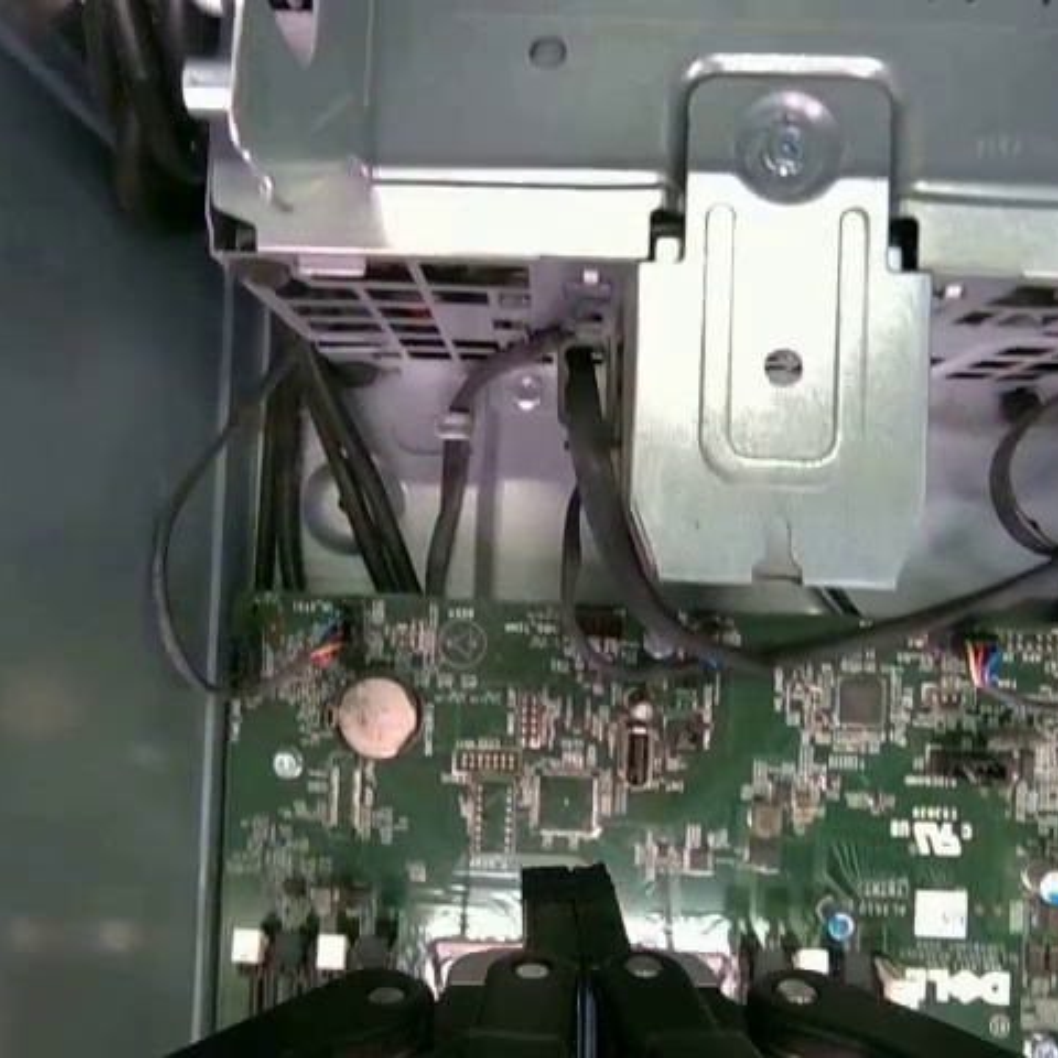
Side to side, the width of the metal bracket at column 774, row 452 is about 47 millimetres.
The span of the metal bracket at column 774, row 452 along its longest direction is 86 millimetres.
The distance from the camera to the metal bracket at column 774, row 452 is 142 millimetres.
